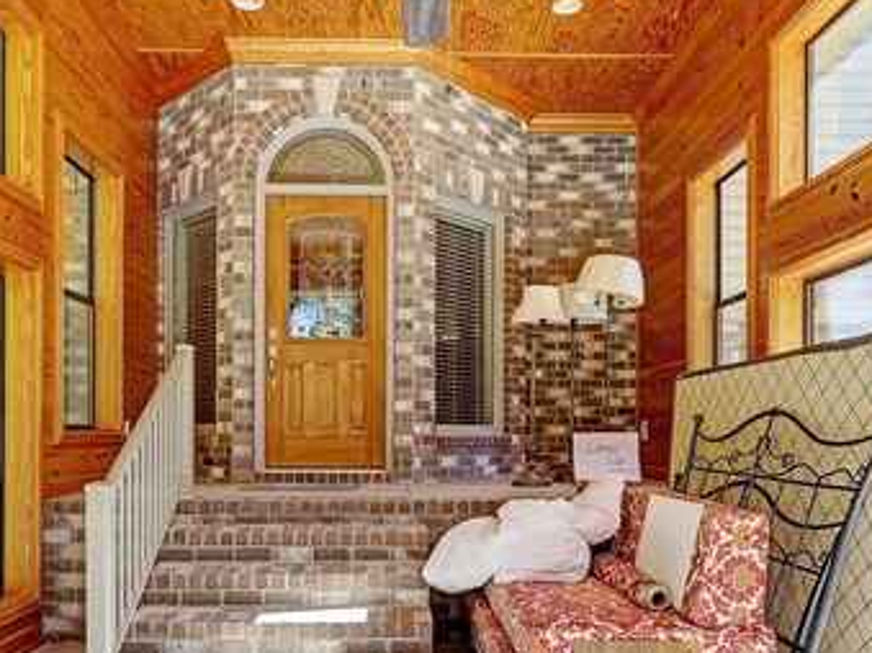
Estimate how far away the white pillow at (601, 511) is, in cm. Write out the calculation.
Endpoints: (599, 478), (598, 545)
Real span ≈ 32.0 cm
Span in the image = sqrt((599 - 598)^2 + (545 - 478)^2) = 67 px
Focal length ≈ 760 px
Distance = focal length * real span / span in the image = 760 * 32.0 / 67 = 363.0 cm
